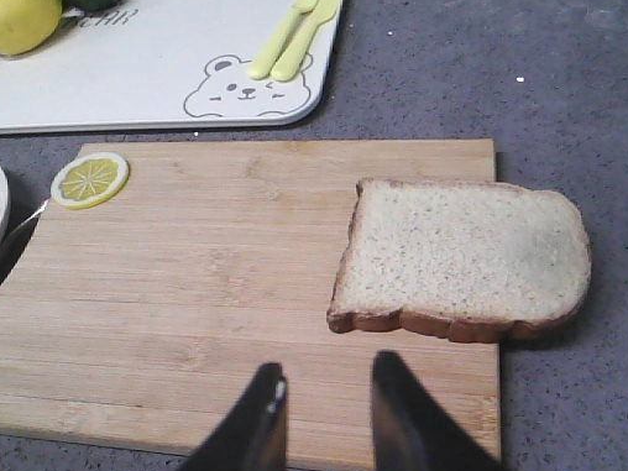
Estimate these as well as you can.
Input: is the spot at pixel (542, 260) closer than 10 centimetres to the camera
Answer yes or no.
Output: No.
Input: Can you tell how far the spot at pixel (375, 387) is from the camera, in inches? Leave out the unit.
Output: 4.3
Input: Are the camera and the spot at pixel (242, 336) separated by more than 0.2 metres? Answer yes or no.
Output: Yes.
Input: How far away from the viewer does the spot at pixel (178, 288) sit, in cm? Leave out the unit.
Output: 38.9
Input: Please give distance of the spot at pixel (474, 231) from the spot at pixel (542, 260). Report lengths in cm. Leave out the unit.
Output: 4.1
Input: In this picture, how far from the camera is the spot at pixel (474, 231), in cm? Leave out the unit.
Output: 35.7
